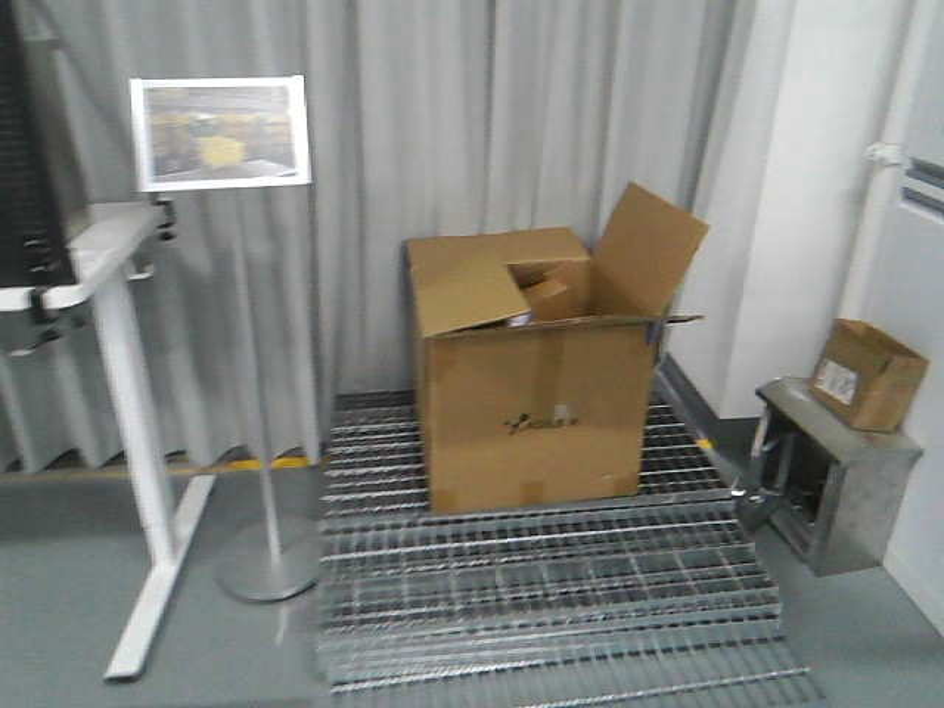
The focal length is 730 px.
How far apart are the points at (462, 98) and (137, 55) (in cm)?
79.2
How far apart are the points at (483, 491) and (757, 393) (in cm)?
102.3
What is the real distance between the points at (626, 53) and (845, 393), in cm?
98.9
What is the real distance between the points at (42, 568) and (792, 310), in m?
2.13
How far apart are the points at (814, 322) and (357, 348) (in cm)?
137.7
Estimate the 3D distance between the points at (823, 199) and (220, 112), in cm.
156.0
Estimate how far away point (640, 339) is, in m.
1.56
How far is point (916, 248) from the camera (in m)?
1.66
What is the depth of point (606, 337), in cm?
154.7
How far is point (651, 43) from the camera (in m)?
1.84
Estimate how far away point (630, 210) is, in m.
1.84
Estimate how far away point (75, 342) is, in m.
2.05
